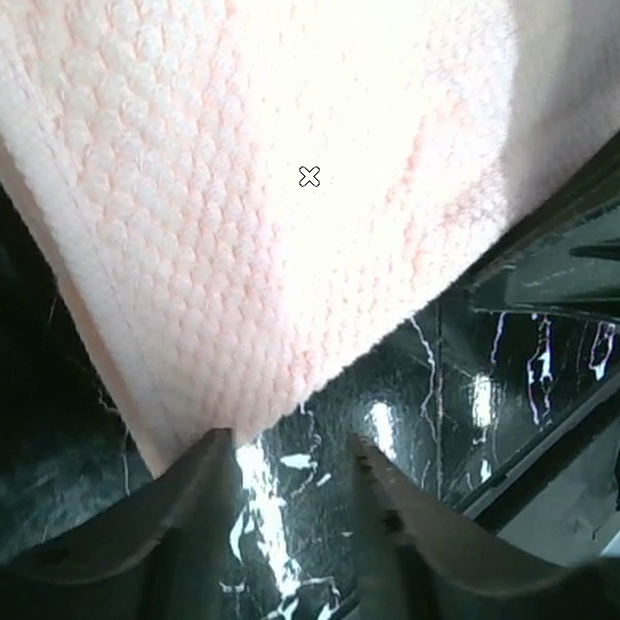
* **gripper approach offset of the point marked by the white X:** 4.6 centimetres.
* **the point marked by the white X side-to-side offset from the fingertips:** 0.5 centimetres right.
